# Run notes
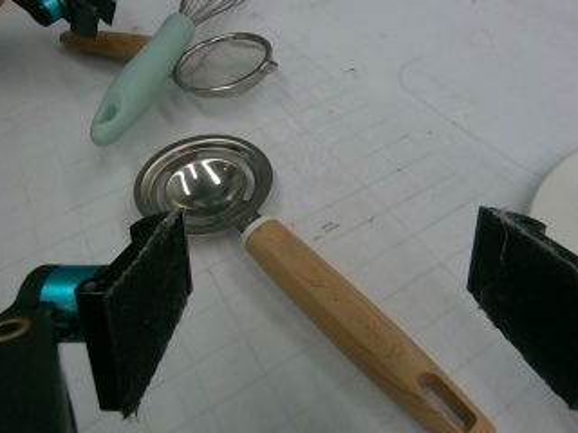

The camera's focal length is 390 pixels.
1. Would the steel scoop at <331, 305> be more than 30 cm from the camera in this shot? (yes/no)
no
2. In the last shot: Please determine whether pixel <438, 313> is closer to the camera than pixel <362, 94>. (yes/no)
yes
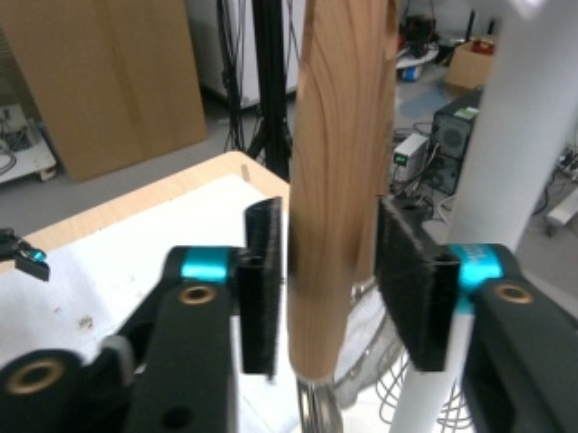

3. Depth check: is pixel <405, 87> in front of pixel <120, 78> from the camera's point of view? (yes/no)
no
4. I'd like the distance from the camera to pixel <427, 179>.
The camera is 179.1 cm from pixel <427, 179>.
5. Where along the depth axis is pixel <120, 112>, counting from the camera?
About 186.4 cm.
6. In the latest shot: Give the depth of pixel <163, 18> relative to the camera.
Depth: 176.4 cm.
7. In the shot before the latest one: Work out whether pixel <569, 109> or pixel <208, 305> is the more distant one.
It would be pixel <569, 109>.
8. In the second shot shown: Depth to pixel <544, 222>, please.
It's about 158.2 cm away.
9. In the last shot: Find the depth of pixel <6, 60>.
Approximately 205.5 cm.
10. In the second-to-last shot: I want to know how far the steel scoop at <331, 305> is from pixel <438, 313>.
Close to 5.0 cm.
